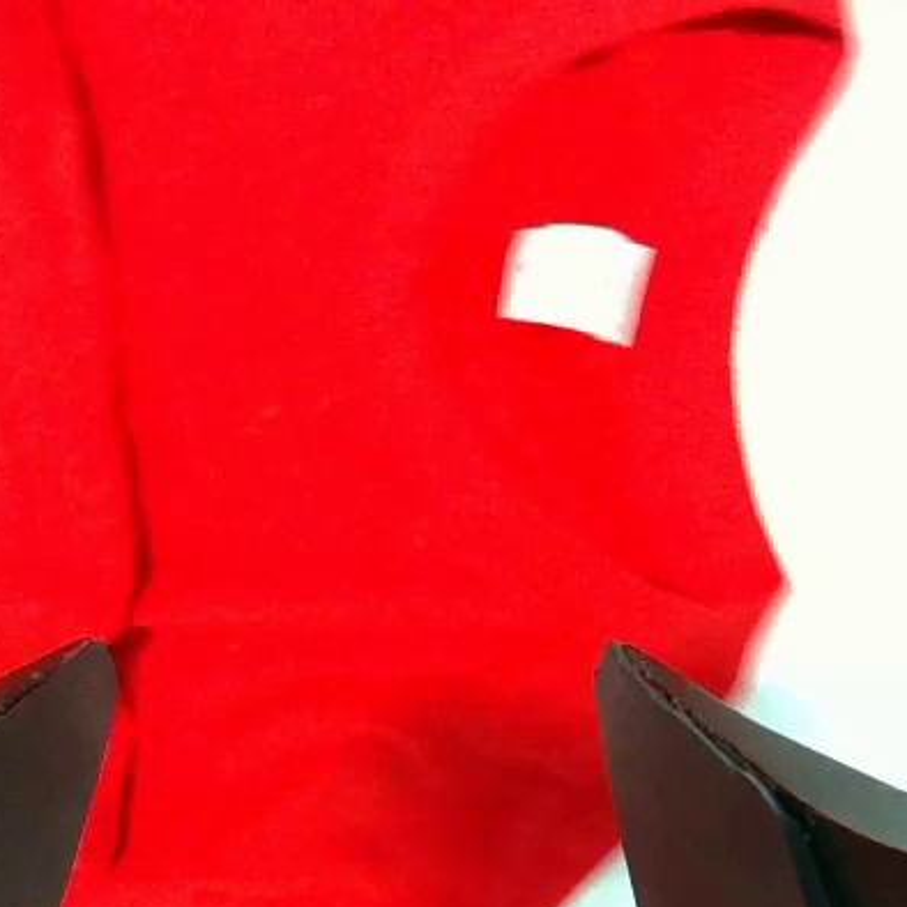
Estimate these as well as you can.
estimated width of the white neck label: 0.04m
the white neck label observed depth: 0.23m
